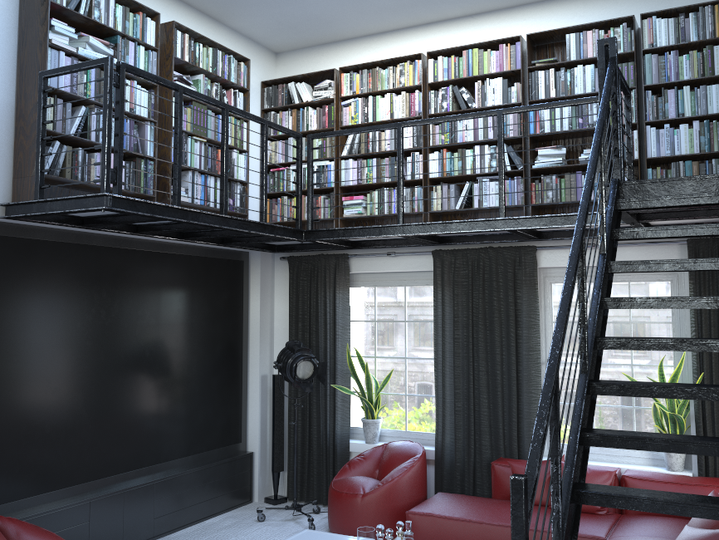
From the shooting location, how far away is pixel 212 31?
6709 millimetres

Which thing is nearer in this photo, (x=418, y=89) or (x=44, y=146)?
(x=44, y=146)

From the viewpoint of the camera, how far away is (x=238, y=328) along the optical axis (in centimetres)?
715

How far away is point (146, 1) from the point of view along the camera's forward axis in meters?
5.96

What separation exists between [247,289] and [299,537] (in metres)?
2.74

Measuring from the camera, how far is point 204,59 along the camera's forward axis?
20.3ft

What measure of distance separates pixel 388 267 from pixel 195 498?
267 centimetres

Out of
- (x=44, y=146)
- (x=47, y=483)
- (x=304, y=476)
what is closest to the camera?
(x=44, y=146)

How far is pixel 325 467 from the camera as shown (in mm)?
6985

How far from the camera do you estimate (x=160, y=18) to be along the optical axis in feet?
20.0

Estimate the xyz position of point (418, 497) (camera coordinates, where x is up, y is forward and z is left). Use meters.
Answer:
(-1.83, 5.99, -0.48)

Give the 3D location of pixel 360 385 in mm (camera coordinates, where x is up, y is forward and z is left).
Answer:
(-1064, 6856, -11)

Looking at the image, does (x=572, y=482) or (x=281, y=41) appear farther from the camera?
(x=281, y=41)

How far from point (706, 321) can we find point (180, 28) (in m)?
4.72

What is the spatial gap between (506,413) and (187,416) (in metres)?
2.75

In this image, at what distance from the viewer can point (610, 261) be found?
3.53m

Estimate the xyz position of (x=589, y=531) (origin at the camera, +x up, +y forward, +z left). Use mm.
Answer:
(-1759, 5031, -1553)

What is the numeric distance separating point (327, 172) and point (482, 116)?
1862mm

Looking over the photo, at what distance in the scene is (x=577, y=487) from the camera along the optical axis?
8.89 feet

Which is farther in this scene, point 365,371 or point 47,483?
point 365,371

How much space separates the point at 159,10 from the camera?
20.0 feet

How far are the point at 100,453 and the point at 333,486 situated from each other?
187cm

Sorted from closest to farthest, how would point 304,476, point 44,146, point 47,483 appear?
point 44,146, point 47,483, point 304,476
